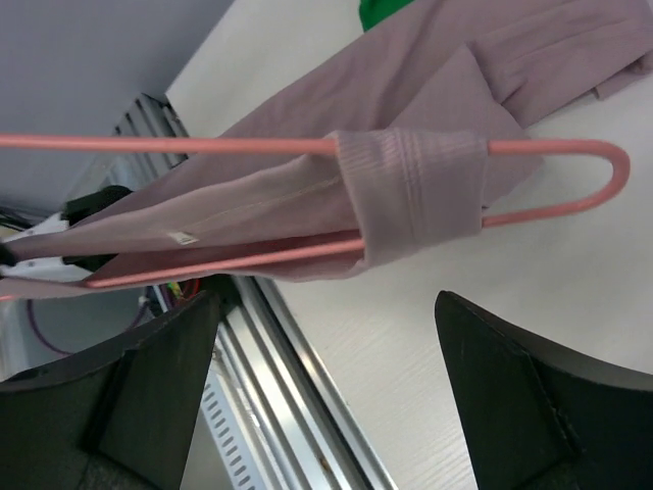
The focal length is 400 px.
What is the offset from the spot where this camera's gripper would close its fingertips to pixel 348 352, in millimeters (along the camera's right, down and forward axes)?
(19, 78, 229)

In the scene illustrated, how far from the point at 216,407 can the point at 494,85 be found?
0.430 metres

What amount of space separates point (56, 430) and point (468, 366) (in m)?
0.100

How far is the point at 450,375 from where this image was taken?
0.135 meters

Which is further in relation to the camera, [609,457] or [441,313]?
[441,313]

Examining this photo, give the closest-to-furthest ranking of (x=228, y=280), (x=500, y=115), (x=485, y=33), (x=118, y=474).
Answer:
(x=118, y=474), (x=500, y=115), (x=485, y=33), (x=228, y=280)

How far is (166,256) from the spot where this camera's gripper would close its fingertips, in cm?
12.1

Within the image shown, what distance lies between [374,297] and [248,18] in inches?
16.46

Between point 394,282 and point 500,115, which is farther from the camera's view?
point 394,282

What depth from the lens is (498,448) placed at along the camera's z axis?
0.317 feet

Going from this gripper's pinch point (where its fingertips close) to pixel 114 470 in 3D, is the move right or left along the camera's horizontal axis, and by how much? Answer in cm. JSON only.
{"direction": "left", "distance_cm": 4.1}

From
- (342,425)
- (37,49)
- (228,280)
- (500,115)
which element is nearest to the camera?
(500,115)

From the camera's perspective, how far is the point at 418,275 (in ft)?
1.167

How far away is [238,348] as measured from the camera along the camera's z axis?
44.9 centimetres

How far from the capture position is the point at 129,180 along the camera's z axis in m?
0.611

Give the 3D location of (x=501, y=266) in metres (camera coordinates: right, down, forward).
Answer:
(0.138, 0.014, 0.321)

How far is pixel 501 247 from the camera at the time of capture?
32.3 centimetres

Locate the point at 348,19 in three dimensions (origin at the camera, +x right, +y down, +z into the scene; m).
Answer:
(0.020, -0.256, 0.443)

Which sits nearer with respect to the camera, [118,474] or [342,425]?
[118,474]

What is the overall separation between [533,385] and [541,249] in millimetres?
260

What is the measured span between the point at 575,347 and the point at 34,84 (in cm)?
71.0

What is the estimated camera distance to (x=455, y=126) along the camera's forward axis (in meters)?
0.310

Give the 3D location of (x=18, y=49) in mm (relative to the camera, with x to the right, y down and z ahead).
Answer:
(-401, -257, 510)

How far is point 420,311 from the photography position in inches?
13.75

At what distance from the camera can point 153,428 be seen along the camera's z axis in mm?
96

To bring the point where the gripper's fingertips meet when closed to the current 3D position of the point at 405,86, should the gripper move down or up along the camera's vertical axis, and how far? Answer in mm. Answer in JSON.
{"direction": "up", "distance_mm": 160}

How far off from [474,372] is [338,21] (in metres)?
0.449
